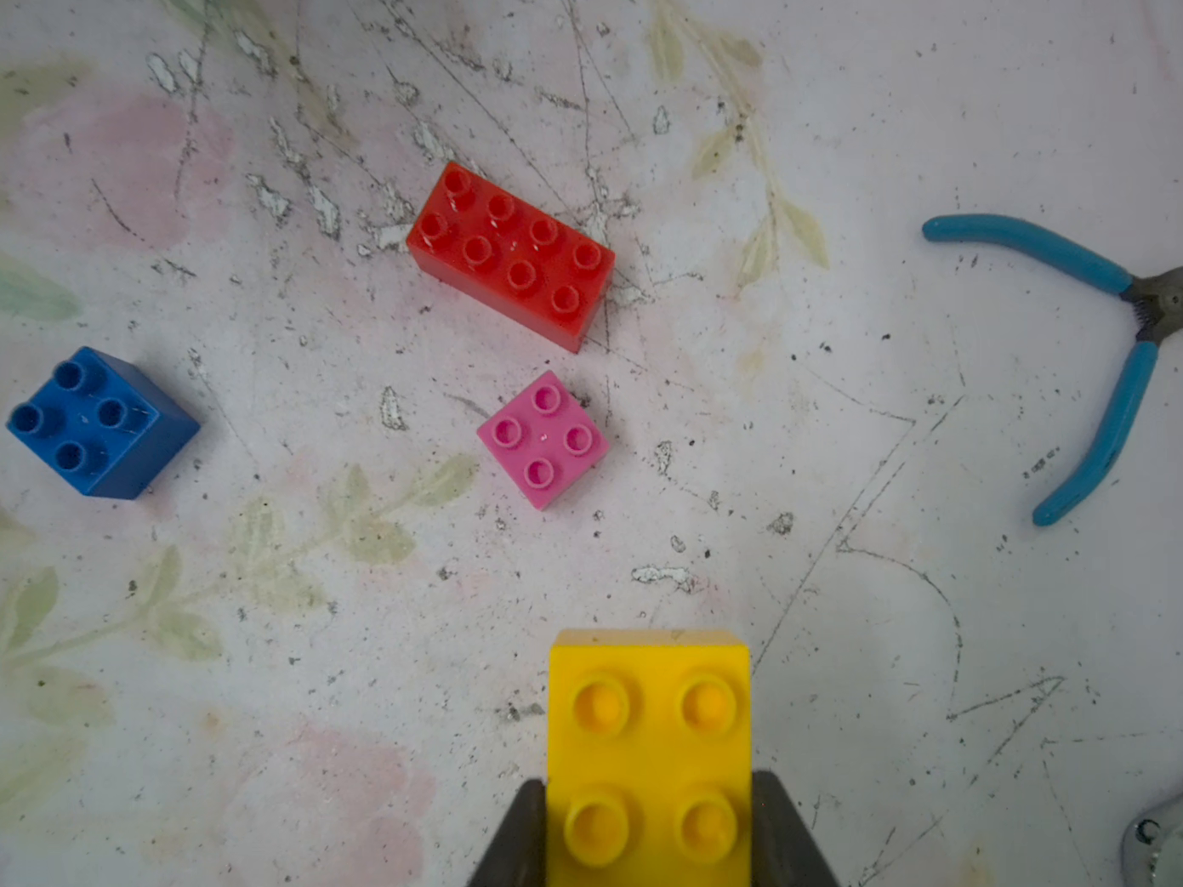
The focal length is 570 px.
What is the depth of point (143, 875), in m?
0.18
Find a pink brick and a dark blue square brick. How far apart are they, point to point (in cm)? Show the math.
Pink brick: pixel (541, 437), depth ≈ 18.8 cm
Dark blue square brick: pixel (99, 423), depth ≈ 17.0 cm
Gap in the image plane ≈ 12.9 cm
Depth gap = 18.8 − 17.0 = 1.8 cm
Total distance = √(gap in the image plane² + depth gap²) = √(12.9² + 1.8²) = 13.0 cm
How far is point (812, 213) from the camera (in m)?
0.23
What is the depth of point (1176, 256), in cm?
24.3
